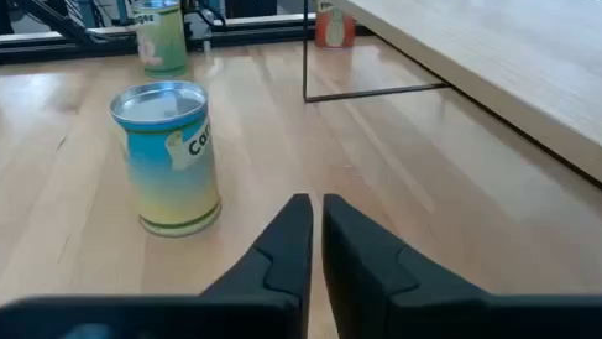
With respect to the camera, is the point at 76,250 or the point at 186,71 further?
the point at 186,71

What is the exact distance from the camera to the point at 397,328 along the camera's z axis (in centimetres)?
6.2

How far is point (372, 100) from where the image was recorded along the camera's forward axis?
1.663ft

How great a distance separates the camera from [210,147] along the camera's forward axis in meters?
0.294

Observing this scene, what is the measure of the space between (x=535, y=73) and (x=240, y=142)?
0.952ft

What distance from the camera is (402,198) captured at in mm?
345

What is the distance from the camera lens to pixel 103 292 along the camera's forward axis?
258mm

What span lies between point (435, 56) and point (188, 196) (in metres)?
0.189

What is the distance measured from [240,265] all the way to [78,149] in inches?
15.89

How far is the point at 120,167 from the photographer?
0.376m

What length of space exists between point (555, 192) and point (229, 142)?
30.6 centimetres

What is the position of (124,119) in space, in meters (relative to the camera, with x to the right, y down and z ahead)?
(-0.113, -0.032, 0.248)

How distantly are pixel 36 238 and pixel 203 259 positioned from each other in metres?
0.134

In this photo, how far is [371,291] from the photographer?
0.223ft

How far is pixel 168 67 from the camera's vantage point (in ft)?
1.841

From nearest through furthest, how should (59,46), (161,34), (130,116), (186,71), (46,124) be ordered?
1. (130,116)
2. (46,124)
3. (161,34)
4. (186,71)
5. (59,46)

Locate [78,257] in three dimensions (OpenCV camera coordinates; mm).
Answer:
(-160, 63, 282)

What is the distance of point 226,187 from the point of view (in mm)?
354

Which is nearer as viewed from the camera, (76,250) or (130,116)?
(130,116)

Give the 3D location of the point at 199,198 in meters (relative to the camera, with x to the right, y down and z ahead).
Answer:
(-0.076, 0.021, 0.297)

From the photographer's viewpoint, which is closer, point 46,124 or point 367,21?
point 367,21

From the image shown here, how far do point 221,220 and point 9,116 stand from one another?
34.0 cm

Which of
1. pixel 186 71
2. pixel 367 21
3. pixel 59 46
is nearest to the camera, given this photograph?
pixel 367 21
